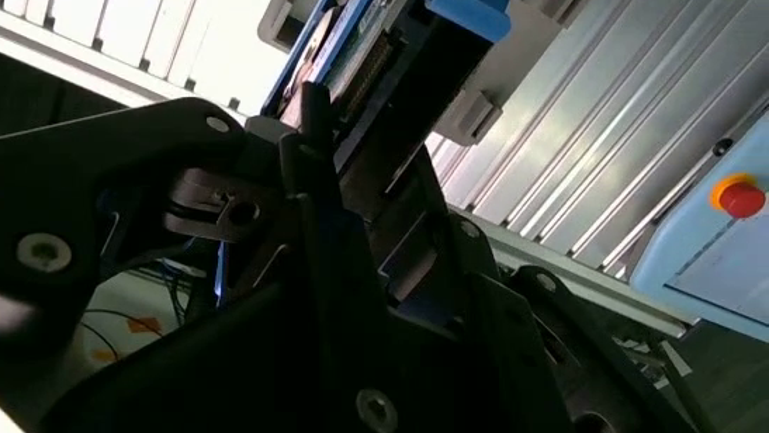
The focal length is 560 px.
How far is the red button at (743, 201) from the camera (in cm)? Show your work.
Physical size ~ 2.9 cm
Edge pixels: (734, 183), (751, 216)
Size in the image = sqrt((751 - 734)**2 + (216 - 183)**2) = 37 px
Distance = focal length * physical size / size in the image = 560 * 2.9 / 37 = 43.9 cm
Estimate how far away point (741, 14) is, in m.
0.427
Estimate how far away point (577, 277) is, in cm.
56.1
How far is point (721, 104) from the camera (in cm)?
46.5
